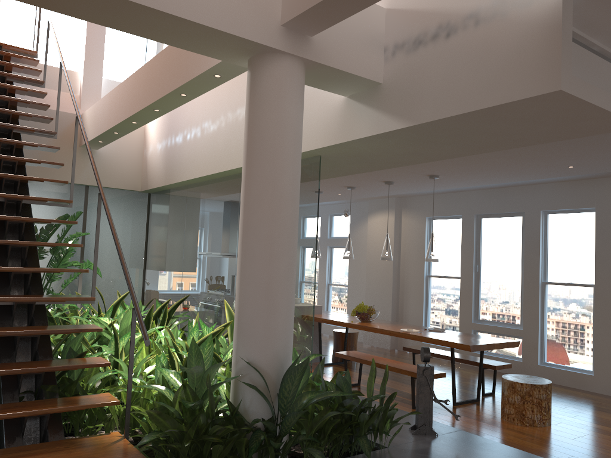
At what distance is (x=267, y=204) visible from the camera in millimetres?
2789

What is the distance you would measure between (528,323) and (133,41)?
23.5 ft

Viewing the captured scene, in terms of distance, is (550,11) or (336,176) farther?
(336,176)

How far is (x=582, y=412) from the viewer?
5.64 metres

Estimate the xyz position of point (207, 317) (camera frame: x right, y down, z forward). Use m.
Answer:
(-0.97, 0.88, 5.24)

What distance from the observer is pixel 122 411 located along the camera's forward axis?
10.2 ft

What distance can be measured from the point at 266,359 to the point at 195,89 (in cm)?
218

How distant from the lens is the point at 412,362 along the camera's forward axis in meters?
8.13

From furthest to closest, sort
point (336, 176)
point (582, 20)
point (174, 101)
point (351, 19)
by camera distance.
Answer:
point (336, 176)
point (174, 101)
point (351, 19)
point (582, 20)

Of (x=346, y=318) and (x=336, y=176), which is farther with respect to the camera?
(x=346, y=318)

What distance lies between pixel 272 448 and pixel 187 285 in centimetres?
331

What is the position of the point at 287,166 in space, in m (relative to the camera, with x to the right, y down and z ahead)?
(-0.09, -0.33, 2.83)

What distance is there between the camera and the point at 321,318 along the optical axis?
289 inches

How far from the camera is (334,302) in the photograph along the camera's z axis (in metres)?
11.0

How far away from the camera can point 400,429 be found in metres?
3.20

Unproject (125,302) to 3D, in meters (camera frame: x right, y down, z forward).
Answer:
(-2.25, 0.91, 6.62)

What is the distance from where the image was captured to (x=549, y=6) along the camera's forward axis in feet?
7.87

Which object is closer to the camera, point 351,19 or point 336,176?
point 351,19

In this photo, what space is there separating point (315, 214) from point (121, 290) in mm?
3660

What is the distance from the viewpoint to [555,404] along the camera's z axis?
19.4ft

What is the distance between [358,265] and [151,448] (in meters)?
8.03

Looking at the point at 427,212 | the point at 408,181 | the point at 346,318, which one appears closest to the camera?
the point at 408,181

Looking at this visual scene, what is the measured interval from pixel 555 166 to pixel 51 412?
484 cm
